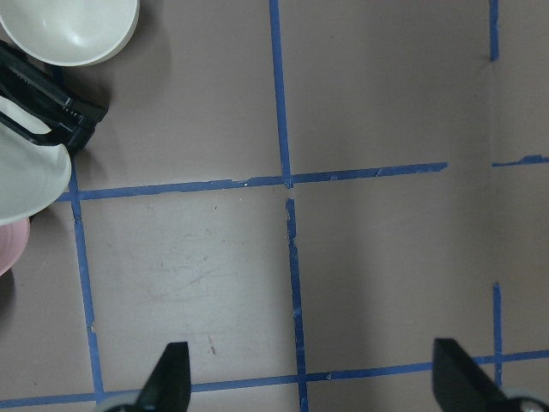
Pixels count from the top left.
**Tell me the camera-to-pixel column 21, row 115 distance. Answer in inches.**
16.7

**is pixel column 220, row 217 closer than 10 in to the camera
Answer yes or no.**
No.

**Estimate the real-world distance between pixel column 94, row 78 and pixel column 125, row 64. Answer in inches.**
1.5

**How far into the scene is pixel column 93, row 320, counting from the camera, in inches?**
18.3

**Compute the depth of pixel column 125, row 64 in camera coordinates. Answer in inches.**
17.2

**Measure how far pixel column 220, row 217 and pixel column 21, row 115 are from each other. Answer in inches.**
9.3

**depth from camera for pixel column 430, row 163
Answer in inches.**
18.1

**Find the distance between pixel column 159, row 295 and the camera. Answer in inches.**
18.3

